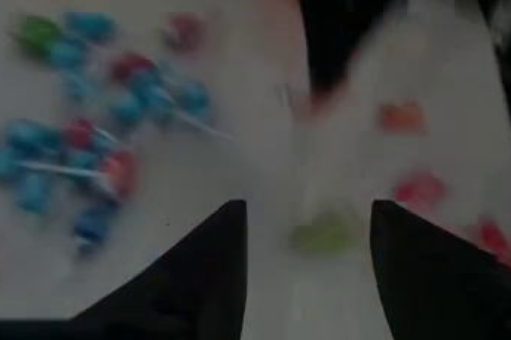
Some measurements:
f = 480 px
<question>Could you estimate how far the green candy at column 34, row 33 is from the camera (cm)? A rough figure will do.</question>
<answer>35 centimeters</answer>
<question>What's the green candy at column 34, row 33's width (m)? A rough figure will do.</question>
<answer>0.03 meters</answer>
